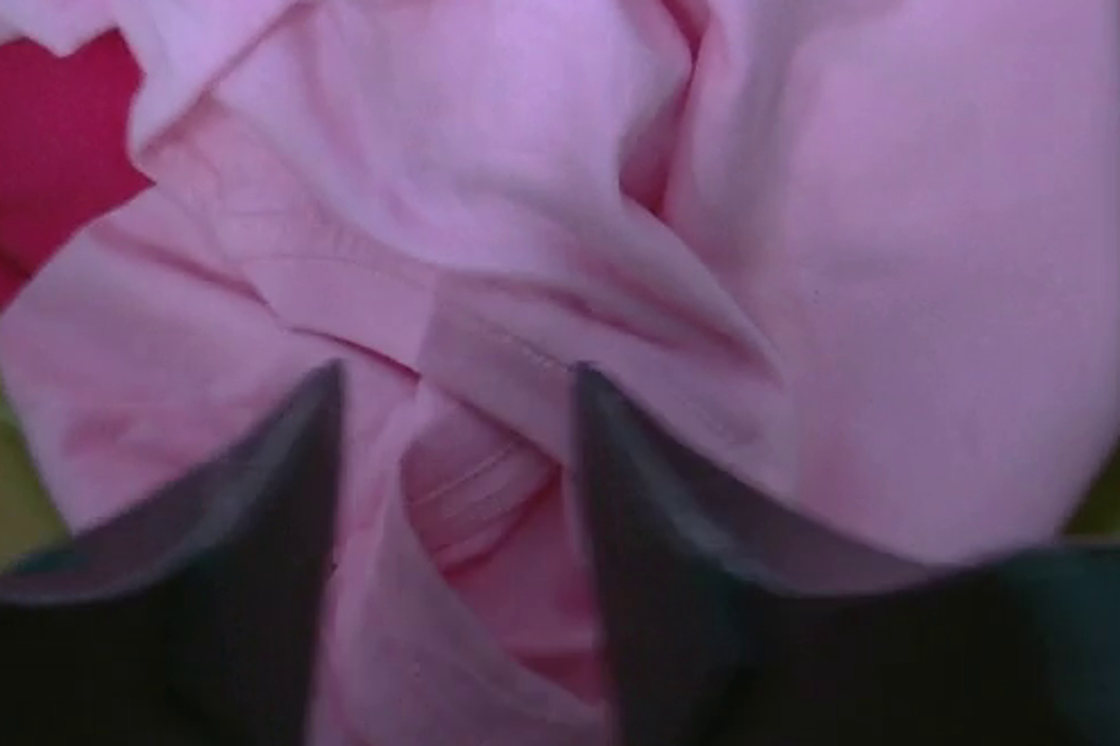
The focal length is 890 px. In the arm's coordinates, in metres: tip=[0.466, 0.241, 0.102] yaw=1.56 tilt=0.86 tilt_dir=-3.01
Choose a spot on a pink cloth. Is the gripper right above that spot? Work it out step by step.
Pink cloth: pixel (642, 48)
Spot straight below the gripper: (476, 372)
Gap right in the image ≈ 0.030 m
Gap up in the image ≈ 0.055 m
Image right, in the arm's axes = (cos(yaw), sin(yaw)) = (cos(1.56), sin(1.56)) = (0.011, 1.000)
Image up, in the arm's axes = (-sin(yaw), cos(yaw)) = (-1.000, 0.011)
Move = gap right × image right + gap up × image up = 0.030 × (0.011, 1.000) + 0.055 × (-1.000, 0.011) = (-0.055, 0.031) m
New position = tip + move = (0.466, 0.241) + (-0.055, 0.031) = (0.411, 0.272) m
Length of the move = √((-0.055)² + 0.031²) = 0.063 m
Lined up (within 0.02 m)? 0.063 ≥ 0.02, so no
